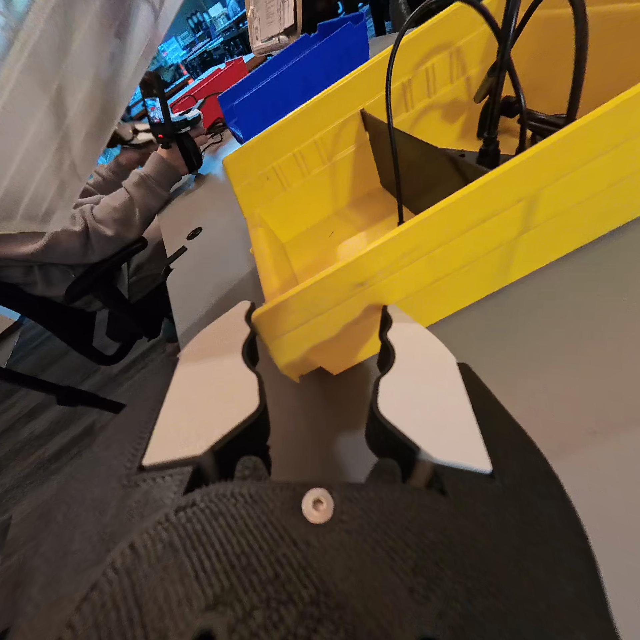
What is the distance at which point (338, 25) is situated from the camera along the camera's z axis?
0.529 metres

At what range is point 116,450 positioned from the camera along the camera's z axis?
63mm

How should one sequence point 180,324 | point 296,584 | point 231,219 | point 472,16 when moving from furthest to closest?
point 231,219, point 180,324, point 472,16, point 296,584

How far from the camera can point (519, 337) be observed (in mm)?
162

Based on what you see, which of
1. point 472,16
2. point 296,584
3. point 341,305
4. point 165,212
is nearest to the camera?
point 296,584

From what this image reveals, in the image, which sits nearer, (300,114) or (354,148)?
(300,114)

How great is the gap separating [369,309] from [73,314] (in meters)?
0.973

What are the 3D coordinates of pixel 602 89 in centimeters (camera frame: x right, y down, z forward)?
(20.0, -16.3, 19.0)

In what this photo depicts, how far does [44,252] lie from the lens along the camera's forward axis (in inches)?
21.87

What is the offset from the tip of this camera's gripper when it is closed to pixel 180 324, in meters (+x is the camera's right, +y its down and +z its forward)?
(-0.167, 0.012, 0.176)

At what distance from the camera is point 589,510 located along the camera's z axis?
11.4 cm

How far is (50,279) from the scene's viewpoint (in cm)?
65.7

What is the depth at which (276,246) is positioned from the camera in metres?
0.256

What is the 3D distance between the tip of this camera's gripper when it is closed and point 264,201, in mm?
178

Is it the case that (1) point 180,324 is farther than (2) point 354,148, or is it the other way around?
(1) point 180,324

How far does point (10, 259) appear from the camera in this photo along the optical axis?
57.0 cm

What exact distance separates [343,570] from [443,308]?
0.142 metres

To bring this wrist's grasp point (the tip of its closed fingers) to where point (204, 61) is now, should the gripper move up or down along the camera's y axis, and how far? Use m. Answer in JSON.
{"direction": "up", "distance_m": 4.324}

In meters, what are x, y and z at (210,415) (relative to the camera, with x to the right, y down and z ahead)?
(-0.029, 0.025, 0.072)

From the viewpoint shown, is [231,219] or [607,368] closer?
[607,368]

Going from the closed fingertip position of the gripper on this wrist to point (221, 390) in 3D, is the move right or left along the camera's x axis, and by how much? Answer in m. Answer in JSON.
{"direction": "left", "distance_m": 0.029}

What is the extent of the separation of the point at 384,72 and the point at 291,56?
536 millimetres

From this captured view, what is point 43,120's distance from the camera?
0.145 metres

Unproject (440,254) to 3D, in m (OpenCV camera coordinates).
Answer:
(0.057, -0.031, 0.126)

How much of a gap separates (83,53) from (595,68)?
1.072ft

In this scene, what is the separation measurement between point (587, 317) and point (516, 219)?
80 millimetres

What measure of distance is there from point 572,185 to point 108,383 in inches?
80.95
